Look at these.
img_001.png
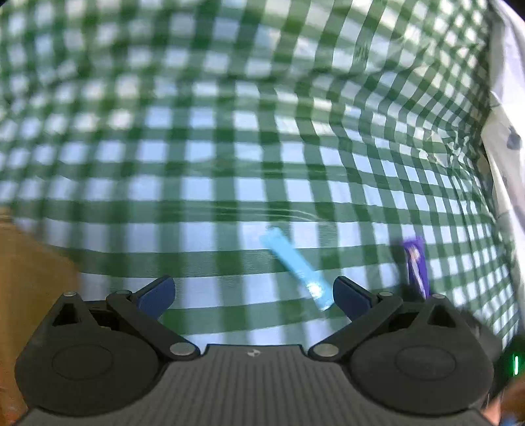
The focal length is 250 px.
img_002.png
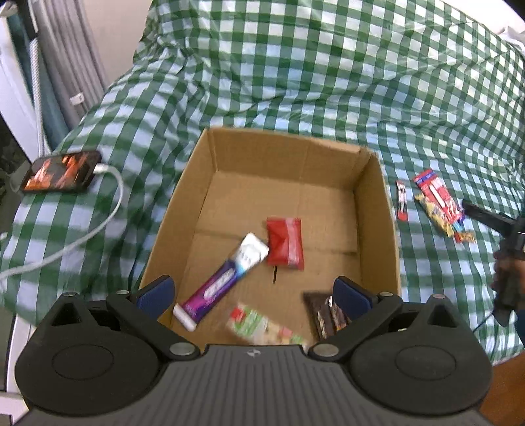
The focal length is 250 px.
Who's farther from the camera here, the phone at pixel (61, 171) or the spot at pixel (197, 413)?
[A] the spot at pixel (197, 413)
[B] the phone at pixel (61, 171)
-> [B] the phone at pixel (61, 171)
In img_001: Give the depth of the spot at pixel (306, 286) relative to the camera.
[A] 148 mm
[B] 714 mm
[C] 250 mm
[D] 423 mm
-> [C] 250 mm
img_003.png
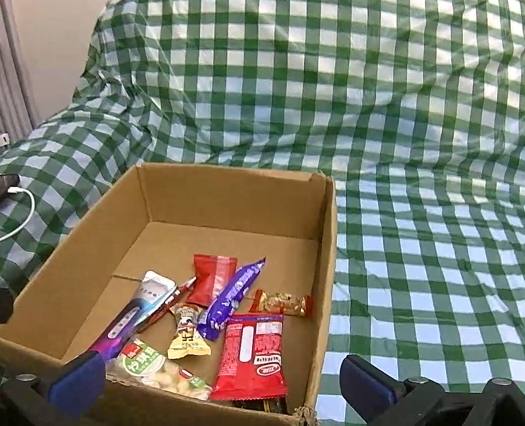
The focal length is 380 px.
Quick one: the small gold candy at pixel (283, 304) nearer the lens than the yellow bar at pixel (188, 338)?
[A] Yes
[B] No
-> [B] No
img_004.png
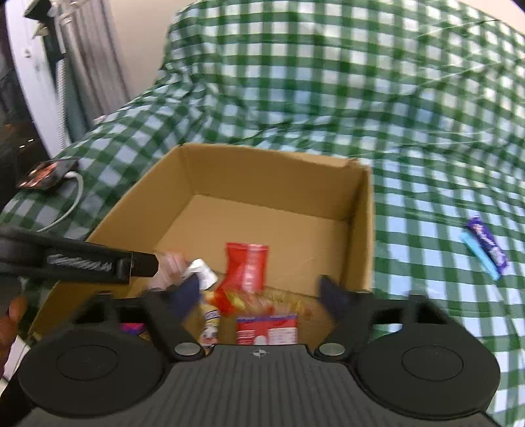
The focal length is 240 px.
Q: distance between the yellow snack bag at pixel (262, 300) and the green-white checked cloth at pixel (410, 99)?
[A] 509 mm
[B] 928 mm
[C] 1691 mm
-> [A] 509 mm
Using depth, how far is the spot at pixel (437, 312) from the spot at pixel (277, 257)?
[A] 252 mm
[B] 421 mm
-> [A] 252 mm
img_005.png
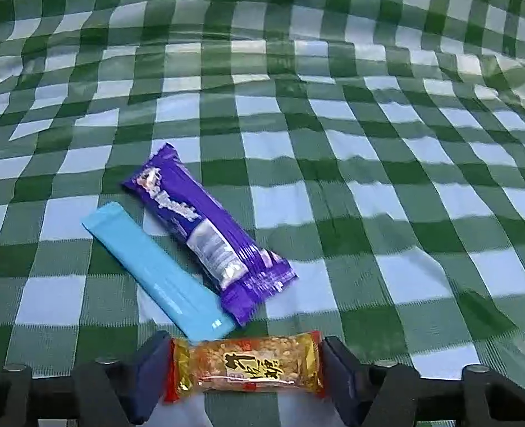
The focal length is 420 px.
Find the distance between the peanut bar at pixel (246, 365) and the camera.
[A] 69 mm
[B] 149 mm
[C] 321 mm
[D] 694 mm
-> [B] 149 mm
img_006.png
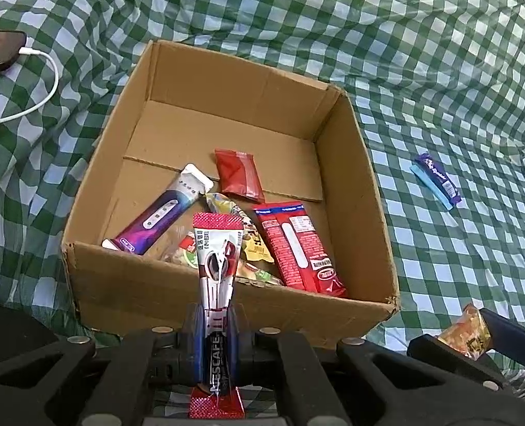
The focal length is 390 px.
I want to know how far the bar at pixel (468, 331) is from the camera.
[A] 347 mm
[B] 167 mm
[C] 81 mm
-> [B] 167 mm
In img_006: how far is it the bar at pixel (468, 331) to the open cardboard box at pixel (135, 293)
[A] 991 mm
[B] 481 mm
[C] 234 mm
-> [C] 234 mm
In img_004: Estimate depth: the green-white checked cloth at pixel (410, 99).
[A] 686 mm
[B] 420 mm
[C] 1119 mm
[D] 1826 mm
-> [B] 420 mm
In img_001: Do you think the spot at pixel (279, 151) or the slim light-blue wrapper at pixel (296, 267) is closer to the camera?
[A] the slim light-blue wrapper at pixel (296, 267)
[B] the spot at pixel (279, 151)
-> [A] the slim light-blue wrapper at pixel (296, 267)
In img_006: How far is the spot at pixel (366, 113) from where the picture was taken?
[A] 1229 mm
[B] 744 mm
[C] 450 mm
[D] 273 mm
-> [B] 744 mm
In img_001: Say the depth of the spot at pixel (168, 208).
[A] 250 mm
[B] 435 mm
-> [A] 250 mm
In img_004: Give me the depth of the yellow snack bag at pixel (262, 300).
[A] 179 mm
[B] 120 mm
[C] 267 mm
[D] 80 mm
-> [C] 267 mm
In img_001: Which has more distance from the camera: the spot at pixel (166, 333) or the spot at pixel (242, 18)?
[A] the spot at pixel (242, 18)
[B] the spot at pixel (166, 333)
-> [A] the spot at pixel (242, 18)
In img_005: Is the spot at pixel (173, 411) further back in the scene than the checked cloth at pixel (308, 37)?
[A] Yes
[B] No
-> [B] No
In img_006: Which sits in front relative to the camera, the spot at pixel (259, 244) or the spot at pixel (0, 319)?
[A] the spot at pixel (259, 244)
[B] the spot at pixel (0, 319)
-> [B] the spot at pixel (0, 319)
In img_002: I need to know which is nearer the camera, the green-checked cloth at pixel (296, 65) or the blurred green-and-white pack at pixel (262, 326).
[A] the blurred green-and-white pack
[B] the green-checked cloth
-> [A] the blurred green-and-white pack
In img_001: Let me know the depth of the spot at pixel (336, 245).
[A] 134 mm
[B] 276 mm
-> [B] 276 mm
